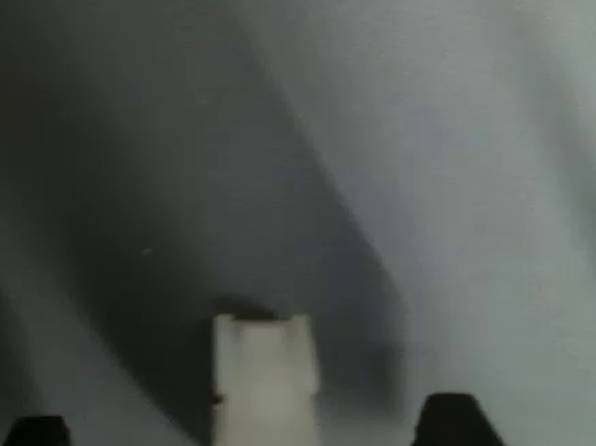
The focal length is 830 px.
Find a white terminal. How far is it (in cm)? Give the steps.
Location: (266, 374)
Edges: (217, 395), (314, 395)
Apparent size = 314 - 217 = 97 px
Physical size ≈ 1.1 cm
Depth = focal length × physical size / apparent size = 830 × 1.1 / 97 = 9.4 cm
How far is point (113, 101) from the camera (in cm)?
9.6
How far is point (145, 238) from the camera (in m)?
0.104
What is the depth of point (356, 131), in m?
0.099
